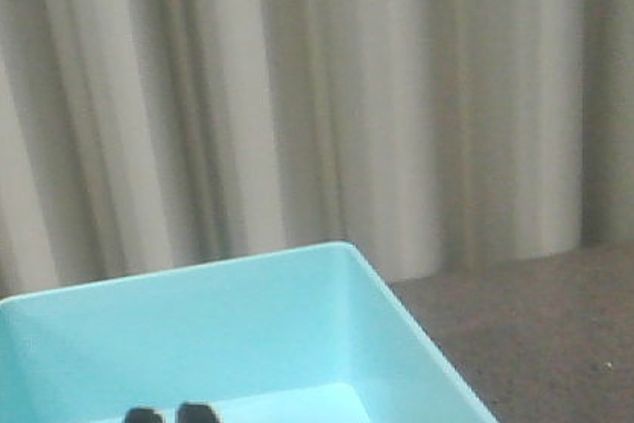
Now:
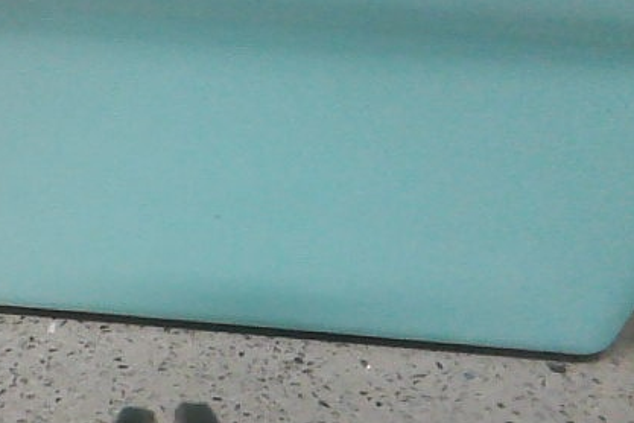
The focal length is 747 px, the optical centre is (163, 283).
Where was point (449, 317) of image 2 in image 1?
out of view
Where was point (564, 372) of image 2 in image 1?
out of view
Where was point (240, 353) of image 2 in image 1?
out of view
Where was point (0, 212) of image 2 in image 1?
out of view
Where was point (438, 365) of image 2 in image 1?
out of view
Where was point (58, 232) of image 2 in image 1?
out of view
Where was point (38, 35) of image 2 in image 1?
out of view
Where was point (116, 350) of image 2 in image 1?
out of view
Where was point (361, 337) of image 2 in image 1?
out of view
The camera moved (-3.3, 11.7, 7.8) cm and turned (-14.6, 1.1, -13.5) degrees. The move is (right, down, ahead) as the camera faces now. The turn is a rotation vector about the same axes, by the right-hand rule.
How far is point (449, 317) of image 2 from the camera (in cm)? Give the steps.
In image 1: out of view, so can't triangulate
Estimated depth ≈ 20.4 cm
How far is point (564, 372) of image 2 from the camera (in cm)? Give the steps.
In image 1: out of view, so can't triangulate
Estimated depth ≈ 20.9 cm
